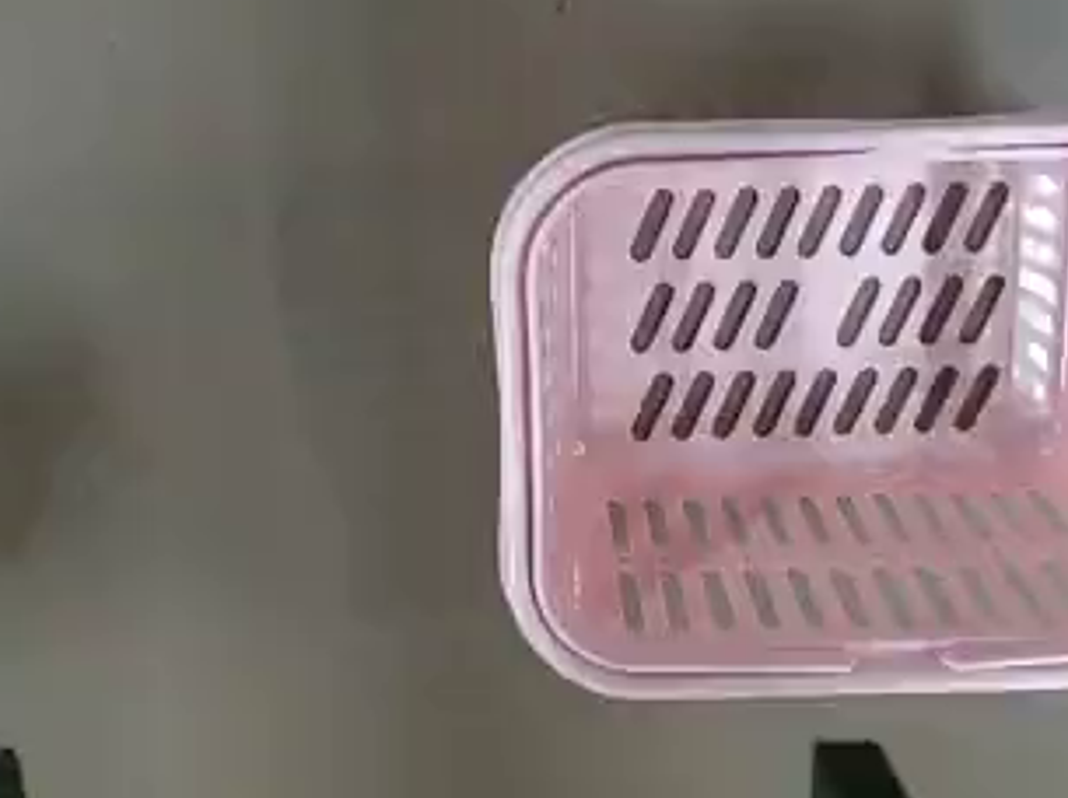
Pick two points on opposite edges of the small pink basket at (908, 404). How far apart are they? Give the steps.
Physical span ≈ 19.5 cm
Edges: (913, 125), (922, 692)
Span in pixels = √((922 - 913)² + (692 - 125)²) = 567 px
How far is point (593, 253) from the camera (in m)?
0.59
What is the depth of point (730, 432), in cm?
61.0
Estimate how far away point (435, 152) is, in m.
0.59
